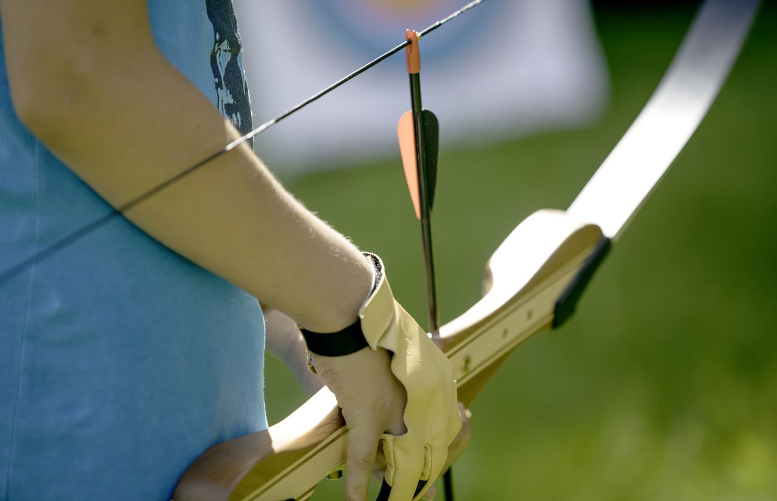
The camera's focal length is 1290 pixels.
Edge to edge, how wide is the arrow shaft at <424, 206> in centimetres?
0.7 cm.
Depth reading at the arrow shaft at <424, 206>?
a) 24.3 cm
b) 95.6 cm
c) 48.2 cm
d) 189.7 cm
b)
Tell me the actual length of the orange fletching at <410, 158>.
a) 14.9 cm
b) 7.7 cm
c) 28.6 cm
b)
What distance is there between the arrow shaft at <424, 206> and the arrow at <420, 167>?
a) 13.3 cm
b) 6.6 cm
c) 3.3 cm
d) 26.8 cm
c)
